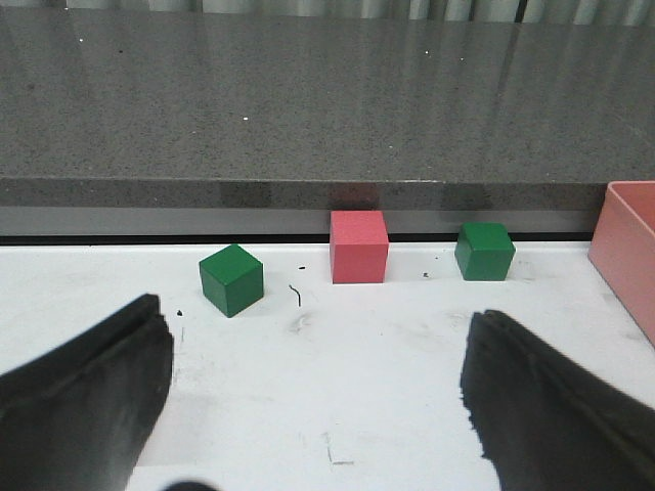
If the green cube @ (230, 273) and the pink cube @ (358, 232) were swept rightward together in the camera's view, which of the green cube @ (230, 273) or the pink cube @ (358, 232) would be at the back, liable to be bumped from behind? the green cube
If a divider were set up midway between the green cube @ (230, 273) and the pink cube @ (358, 232), which compartment would the green cube @ (230, 273) end up in, from the camera's view: right or left? left
Which thirds line would the pink bin @ (621, 251) have to cross the centre of the frame to reach: left or right? left
